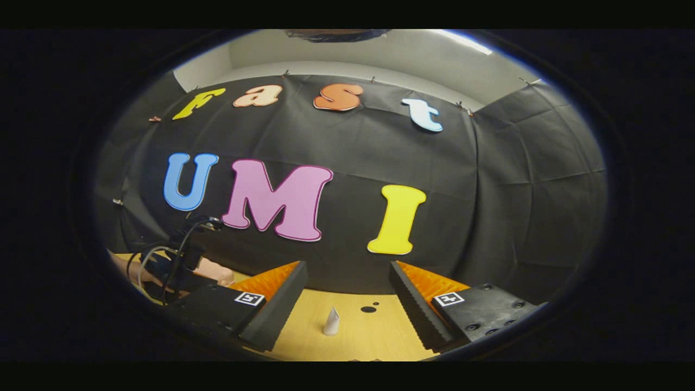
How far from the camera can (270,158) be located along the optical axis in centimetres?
49.8

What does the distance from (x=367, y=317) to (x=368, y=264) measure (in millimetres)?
249

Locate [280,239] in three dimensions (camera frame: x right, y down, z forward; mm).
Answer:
(-229, 119, 521)

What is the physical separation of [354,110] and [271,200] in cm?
48.6

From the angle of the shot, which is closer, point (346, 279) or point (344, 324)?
point (344, 324)

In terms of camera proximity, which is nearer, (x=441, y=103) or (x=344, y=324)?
(x=344, y=324)

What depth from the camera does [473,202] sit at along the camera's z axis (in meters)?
0.583

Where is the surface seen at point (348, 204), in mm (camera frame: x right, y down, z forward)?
(3, -15, 536)

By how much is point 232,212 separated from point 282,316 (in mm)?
559

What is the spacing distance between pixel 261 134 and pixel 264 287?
610 mm

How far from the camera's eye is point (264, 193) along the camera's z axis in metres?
0.496

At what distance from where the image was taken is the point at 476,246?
0.536m

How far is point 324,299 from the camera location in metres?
0.563

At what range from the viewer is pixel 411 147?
1.793ft

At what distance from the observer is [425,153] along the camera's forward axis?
55.2 centimetres

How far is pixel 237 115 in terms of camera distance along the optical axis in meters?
0.467

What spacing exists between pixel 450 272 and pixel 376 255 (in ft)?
1.389

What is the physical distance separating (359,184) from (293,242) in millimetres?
313

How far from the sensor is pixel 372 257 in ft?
1.857

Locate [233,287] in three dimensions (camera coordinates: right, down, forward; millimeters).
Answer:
(-79, 61, 77)
